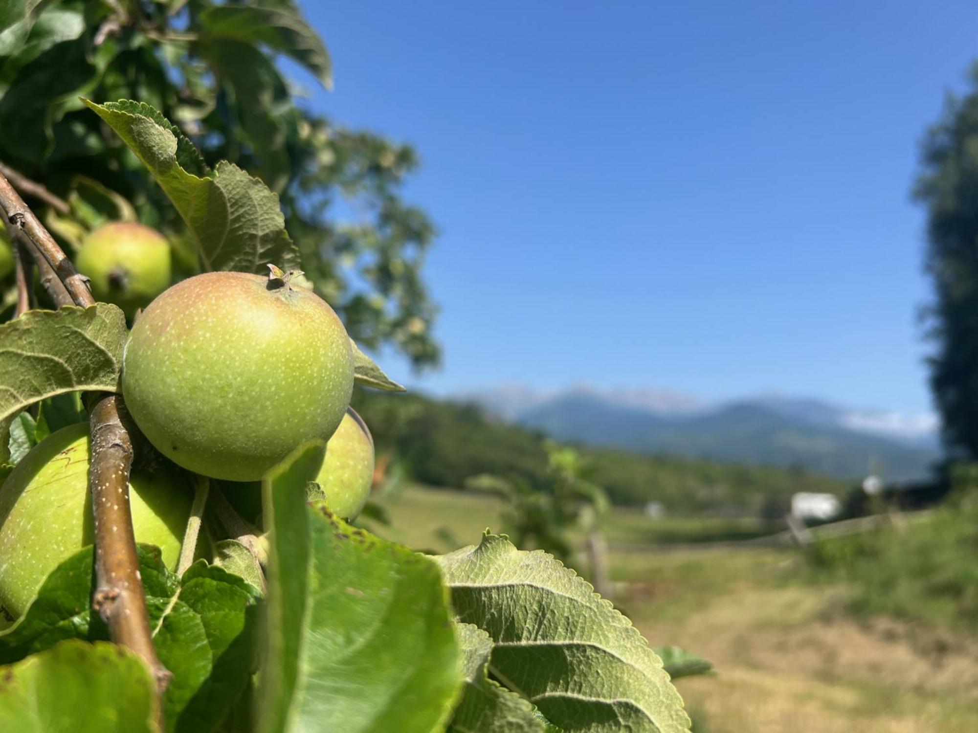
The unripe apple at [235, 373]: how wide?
6.1 cm.
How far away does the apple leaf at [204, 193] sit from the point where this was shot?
29.4 cm.
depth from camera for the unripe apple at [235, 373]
28.7 cm.
